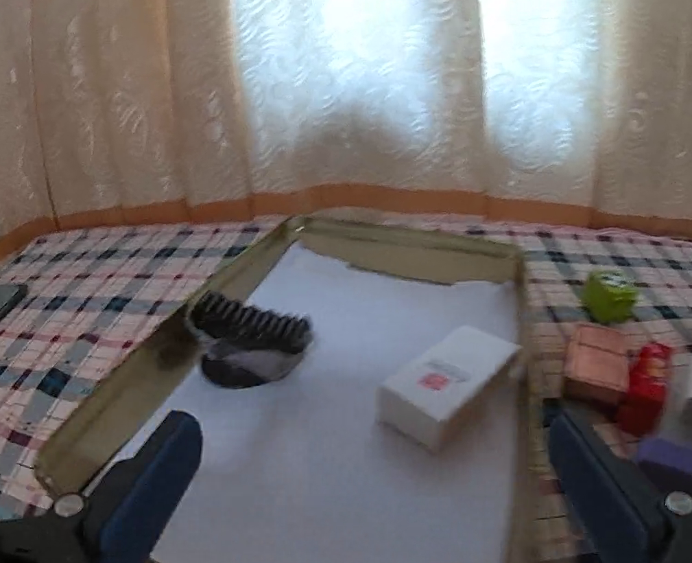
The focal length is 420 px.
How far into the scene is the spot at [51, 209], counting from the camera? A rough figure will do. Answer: 0.50 m
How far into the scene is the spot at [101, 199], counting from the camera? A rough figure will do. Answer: 0.49 m
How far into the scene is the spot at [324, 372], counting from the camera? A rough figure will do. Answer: 0.25 m
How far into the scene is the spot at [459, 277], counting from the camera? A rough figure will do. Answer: 0.33 m
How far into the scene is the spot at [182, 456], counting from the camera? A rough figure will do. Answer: 0.09 m
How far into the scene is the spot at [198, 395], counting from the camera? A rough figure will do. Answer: 0.23 m
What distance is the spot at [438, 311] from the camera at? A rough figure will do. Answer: 0.31 m
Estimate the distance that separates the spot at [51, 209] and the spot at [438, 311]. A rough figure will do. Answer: 0.55 m
